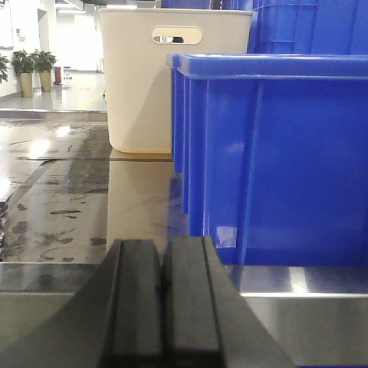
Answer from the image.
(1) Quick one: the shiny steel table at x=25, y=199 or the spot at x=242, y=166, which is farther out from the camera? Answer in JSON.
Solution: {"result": "shiny steel table at x=25, y=199"}
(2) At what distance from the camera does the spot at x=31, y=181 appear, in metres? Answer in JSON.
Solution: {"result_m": 0.505}
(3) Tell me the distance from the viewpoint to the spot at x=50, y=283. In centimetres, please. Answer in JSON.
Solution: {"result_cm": 25.9}
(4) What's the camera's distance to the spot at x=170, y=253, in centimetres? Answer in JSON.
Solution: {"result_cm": 10.1}
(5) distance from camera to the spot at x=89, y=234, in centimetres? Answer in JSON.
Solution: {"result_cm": 36.4}
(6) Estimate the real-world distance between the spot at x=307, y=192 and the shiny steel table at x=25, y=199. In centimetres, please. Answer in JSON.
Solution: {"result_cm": 31.9}
